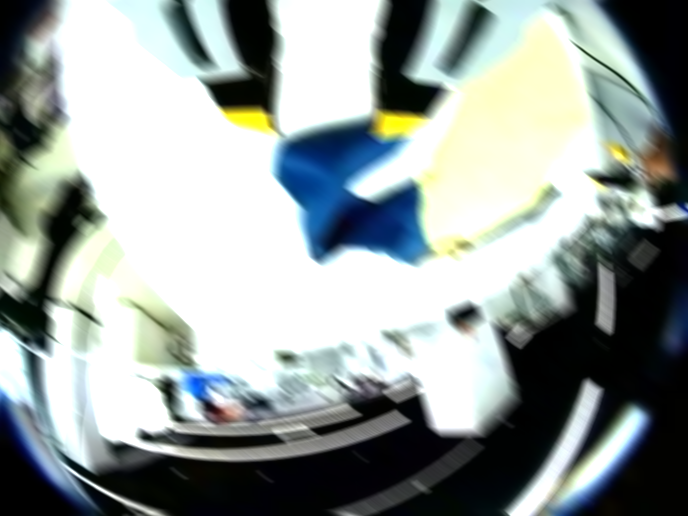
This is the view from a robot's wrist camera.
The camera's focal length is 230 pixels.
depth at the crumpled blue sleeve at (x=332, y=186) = 17 cm
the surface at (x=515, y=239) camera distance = 49 cm
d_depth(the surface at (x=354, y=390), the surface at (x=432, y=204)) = 453 cm
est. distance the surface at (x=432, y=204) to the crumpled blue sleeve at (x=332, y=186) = 14 cm
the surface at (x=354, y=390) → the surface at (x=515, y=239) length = 566 cm
